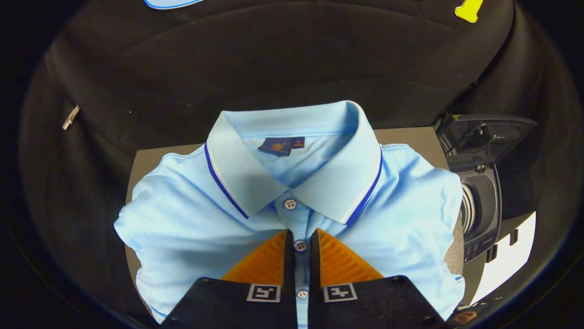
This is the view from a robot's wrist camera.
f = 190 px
- Point column 318, row 271 and point column 295, row 55: which is further from the camera?
A: point column 318, row 271
B: point column 295, row 55
- B
- Estimate the distance between the camera and point column 280, row 250.
A: 16 inches
B: 5 inches
C: 11 inches
D: 7 inches
- B
- Point column 167, row 106 is how far from the camera?
A: 24 inches
B: 17 inches
- A
